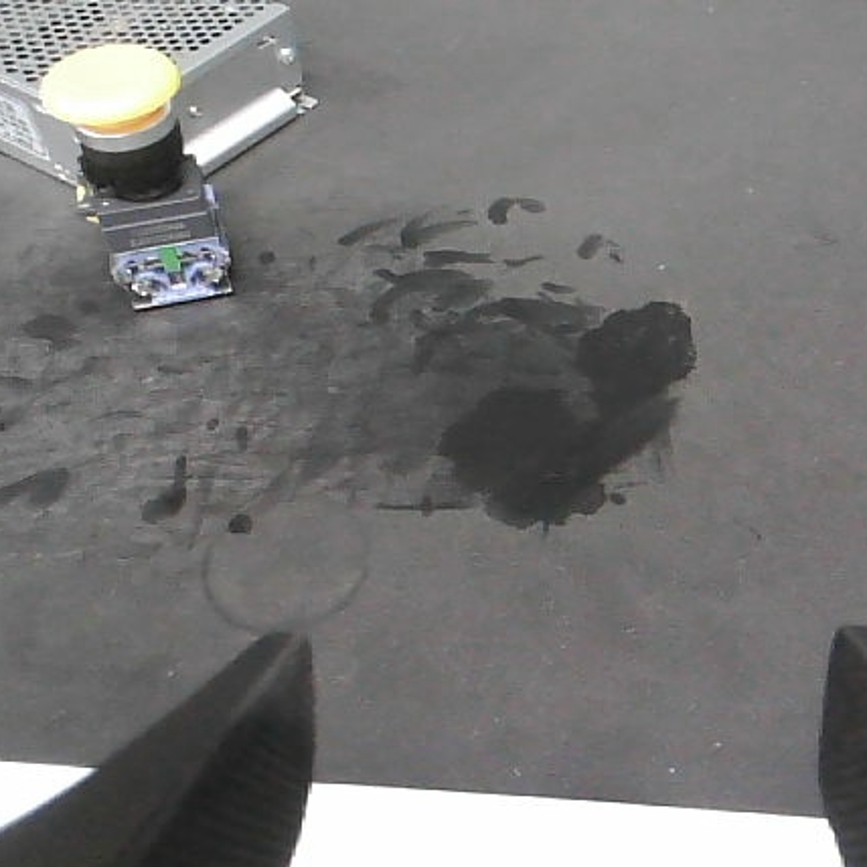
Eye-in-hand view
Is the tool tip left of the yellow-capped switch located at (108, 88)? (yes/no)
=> no
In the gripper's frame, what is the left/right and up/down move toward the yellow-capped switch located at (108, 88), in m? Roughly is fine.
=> 0.13 m to the left and 0.06 m up
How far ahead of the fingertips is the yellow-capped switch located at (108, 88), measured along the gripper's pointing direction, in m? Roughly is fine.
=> 0.21 m
